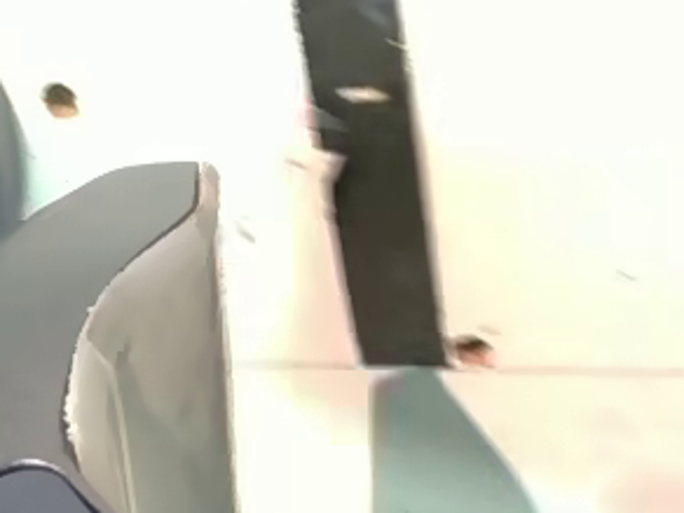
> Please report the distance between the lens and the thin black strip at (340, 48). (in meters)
0.172
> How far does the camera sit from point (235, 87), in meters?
0.180
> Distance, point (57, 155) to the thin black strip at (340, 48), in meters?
0.069
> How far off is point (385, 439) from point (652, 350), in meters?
0.066
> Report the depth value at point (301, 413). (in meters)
0.230
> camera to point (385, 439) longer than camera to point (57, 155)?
yes
